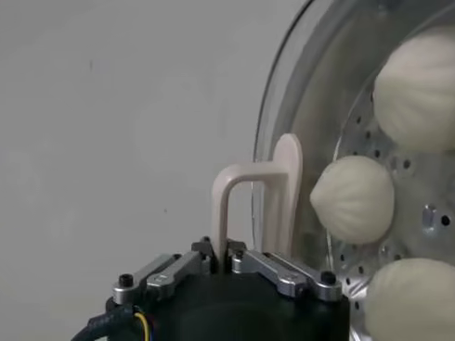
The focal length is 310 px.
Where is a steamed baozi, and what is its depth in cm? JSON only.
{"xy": [352, 195], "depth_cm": 24.9}
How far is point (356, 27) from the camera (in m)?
0.235
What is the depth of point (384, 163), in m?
0.260
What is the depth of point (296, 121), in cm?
30.8
